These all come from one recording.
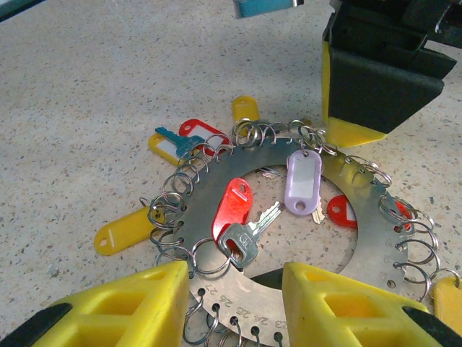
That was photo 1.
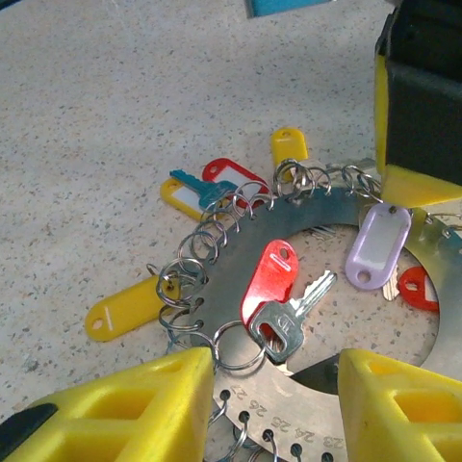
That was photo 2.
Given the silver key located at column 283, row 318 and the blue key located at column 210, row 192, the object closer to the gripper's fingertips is the silver key.
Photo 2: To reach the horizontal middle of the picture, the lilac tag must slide left.
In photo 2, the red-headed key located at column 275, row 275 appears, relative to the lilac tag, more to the left.
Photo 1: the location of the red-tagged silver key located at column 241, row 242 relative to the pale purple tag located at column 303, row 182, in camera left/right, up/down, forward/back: 42 mm left, 35 mm down and 21 mm back
